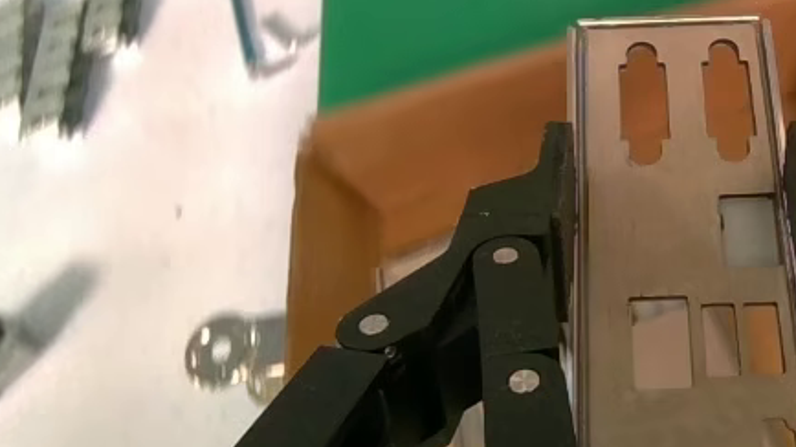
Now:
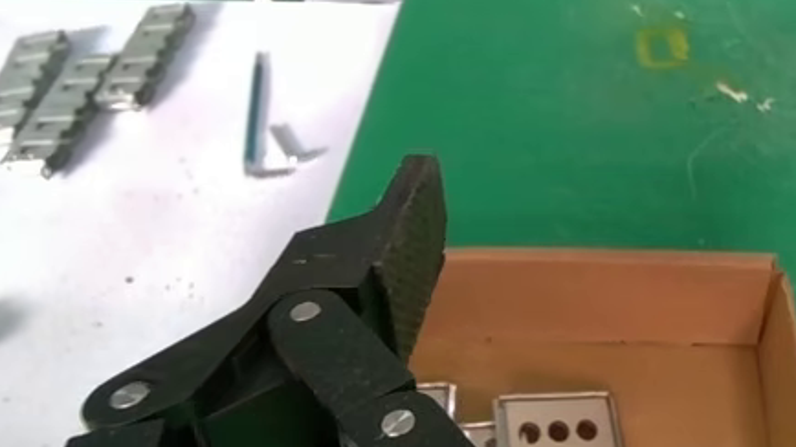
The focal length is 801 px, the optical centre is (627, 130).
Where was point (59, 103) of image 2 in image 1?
[50, 64]
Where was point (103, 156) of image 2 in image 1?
[112, 102]
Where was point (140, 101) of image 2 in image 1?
[126, 37]
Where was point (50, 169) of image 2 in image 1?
[67, 130]
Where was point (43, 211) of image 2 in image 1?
[75, 170]
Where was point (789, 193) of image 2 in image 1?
out of view
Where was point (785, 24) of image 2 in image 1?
out of view
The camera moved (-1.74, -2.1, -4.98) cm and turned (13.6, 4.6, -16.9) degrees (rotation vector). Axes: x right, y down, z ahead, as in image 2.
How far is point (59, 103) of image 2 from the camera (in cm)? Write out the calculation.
Match in image 1: (50, 64)
Lens distortion: small
With the camera's turn undone = (50, 64) rotated by (-13.6, -4.6, 16.9) degrees = (-23, 71)
Parallax in x = -23 - 59 = -82 px
Pixels from centre = -23 - 627 = -650 px
Depth = (focal length * move right - pixels from centre * move ahead) / parallax = (801 * (-1.74) - (-650) * (-4.98)) / (-82) = (-1393.74 - 3237) / (-82) = -4630.74 / (-82) = 56.5 cm
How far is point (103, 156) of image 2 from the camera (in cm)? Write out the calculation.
Match in image 1: (112, 102)
Lens distortion: small
With the camera's turn undone = (112, 102) rotated by (-13.6, -4.6, 16.9) degrees = (23, 127)
Parallax in x = 23 - 103 = -80 px
Pixels from centre = 23 - 627 = -604 px
Depth = (focal length * move right - pixels from centre * move ahead) / parallax = (801 * (-1.74) - (-604) * (-4.98)) / (-80) = (-1393.74 - 3007.92) / (-80) = -4401.66 / (-80) = 55.0 cm
